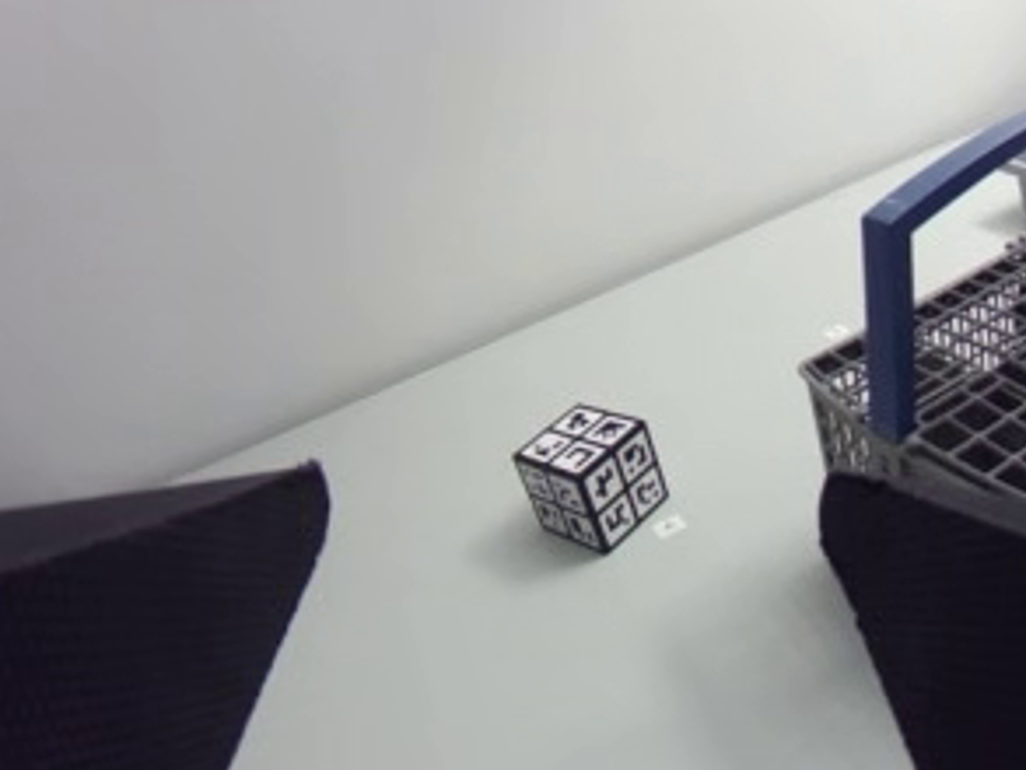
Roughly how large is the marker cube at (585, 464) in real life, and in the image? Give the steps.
True size ≈ 8.1 cm
Edge pixels: (554, 423), (634, 530)
Apparent size = sqrt((634 - 554)^2 + (530 - 423)^2) = 134 px
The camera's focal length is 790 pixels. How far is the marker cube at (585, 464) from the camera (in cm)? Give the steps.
Depth = focal length * true size / apparent size = 790 * 8.1 / 134 = 47.8 cm
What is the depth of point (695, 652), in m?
0.36
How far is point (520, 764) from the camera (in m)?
0.33
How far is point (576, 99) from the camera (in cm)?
77.8
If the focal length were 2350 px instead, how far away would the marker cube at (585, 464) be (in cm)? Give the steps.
Depth = focal length * true size / apparent size = 2350 * 8.1 / 134 = 142.1 cm
